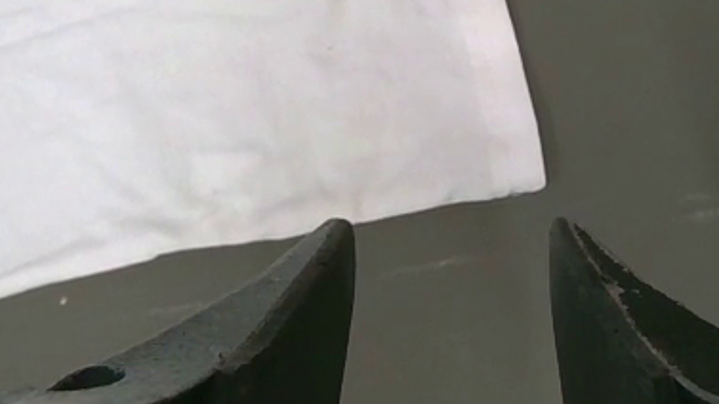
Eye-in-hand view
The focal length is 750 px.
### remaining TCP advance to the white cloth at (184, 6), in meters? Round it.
0.16 m forward.

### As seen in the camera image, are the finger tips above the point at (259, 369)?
Yes.

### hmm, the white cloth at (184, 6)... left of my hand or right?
Going by the photo, left.

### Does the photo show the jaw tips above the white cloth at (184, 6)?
No.

